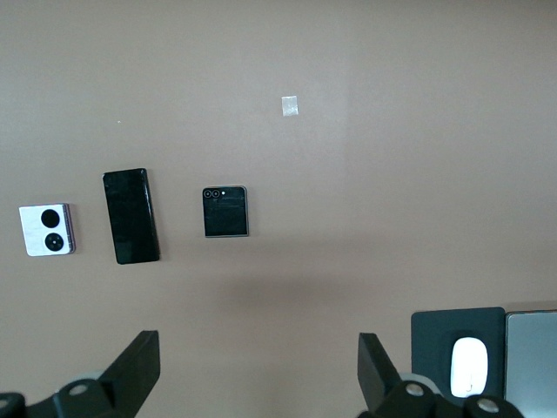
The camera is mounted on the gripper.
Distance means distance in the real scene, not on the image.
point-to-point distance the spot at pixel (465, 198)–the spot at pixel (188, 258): 474 millimeters
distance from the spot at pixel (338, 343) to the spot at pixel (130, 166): 466 millimeters
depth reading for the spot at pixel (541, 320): 568 millimeters
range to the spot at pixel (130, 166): 557 millimeters
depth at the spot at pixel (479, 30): 518 millimeters
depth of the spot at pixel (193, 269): 578 millimeters
